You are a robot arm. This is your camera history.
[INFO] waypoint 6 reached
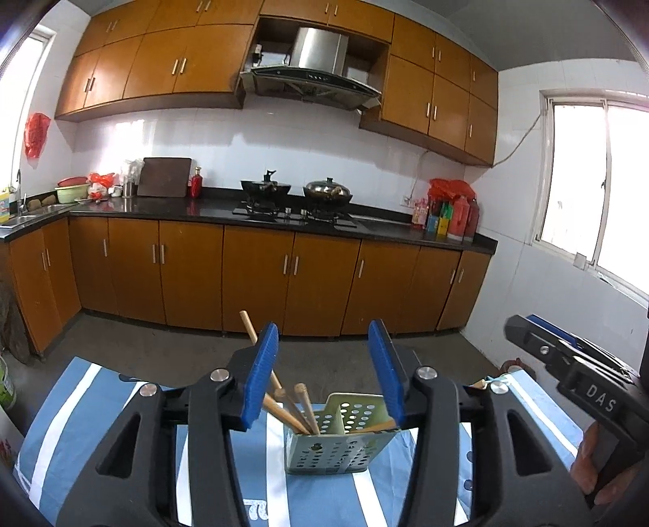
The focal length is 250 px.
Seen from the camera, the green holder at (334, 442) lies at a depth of 0.8 feet.
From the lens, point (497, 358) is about 4.9 feet away.
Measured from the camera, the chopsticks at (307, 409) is 0.6 feet away.
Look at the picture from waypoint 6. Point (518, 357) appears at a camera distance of 4.0 feet.
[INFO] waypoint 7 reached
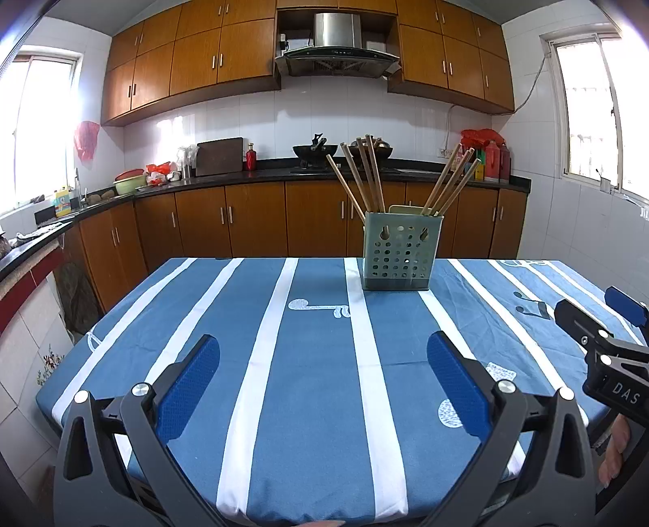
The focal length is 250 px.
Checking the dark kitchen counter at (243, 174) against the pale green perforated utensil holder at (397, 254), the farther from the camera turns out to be the dark kitchen counter.
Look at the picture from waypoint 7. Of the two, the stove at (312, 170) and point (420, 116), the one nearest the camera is the stove at (312, 170).
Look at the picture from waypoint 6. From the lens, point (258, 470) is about 0.9 feet away.
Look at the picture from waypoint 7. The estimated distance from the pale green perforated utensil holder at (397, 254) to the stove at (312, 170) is 4.2 feet.
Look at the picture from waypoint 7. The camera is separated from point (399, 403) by 0.7 feet.
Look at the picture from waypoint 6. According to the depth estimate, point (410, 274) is 5.1 feet from the camera.
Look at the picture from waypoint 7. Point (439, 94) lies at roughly 5.0 feet from the camera.
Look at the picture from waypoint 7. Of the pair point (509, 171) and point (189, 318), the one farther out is point (509, 171).
